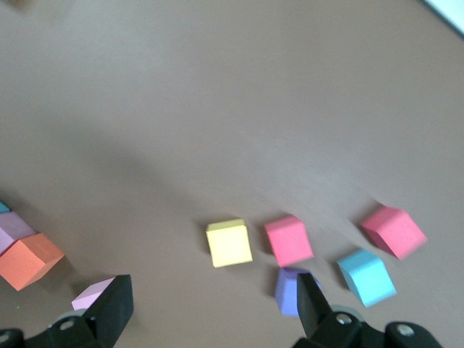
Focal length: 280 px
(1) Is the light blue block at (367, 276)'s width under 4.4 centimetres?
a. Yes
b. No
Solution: b. No
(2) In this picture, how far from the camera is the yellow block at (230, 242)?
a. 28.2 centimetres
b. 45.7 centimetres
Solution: b. 45.7 centimetres
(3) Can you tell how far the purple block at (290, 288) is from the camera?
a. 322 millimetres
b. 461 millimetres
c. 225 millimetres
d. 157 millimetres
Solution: b. 461 millimetres
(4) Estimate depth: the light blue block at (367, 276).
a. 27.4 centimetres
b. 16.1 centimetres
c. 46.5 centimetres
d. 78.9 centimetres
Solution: c. 46.5 centimetres
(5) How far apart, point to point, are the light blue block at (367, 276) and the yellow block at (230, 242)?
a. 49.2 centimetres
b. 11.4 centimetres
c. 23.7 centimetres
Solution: c. 23.7 centimetres
